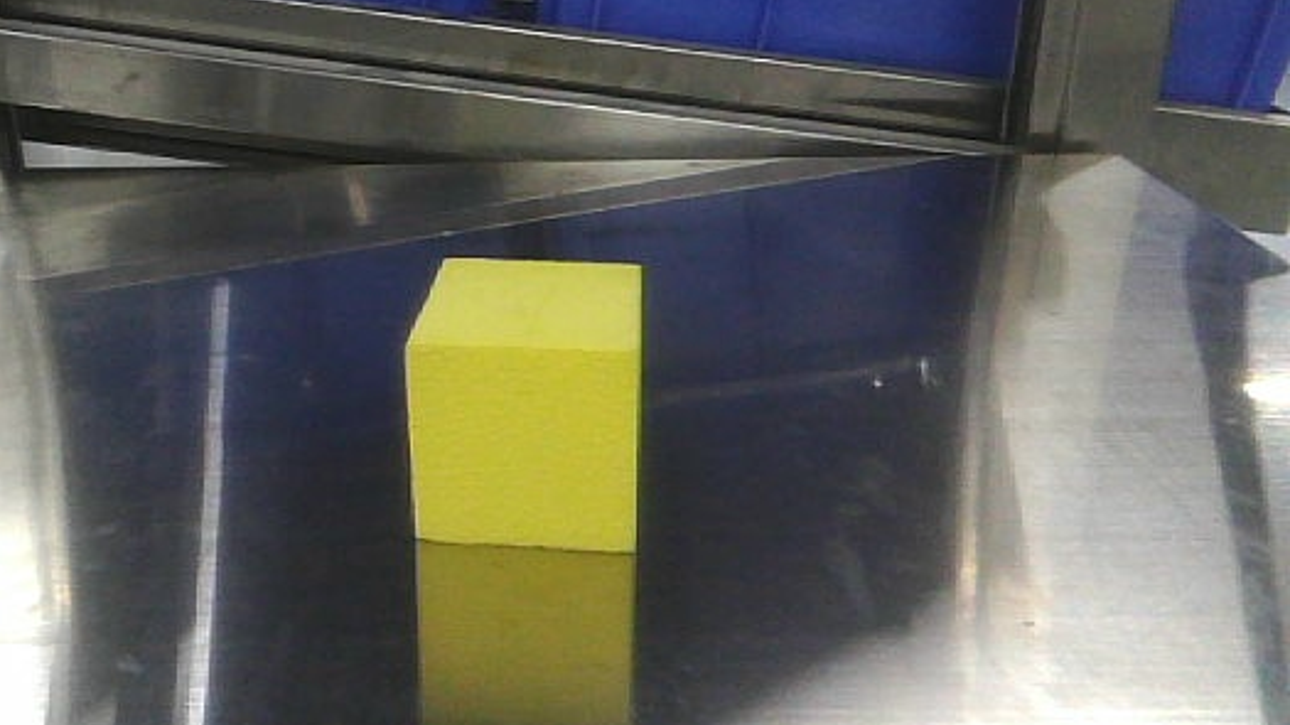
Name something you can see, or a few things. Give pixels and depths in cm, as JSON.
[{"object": "yellow foam block", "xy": [524, 374], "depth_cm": 30.7}, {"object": "stainless steel shelf rack", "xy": [195, 188], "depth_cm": 68.0}]
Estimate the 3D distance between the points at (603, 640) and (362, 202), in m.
0.399
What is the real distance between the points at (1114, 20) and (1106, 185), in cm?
8.8
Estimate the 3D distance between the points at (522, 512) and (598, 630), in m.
0.041
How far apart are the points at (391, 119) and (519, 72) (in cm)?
8.3
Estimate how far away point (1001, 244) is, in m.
0.716
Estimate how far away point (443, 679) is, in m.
0.344
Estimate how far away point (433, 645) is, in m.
0.341
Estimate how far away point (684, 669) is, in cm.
28.4
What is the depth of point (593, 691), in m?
0.340
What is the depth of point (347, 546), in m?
0.331
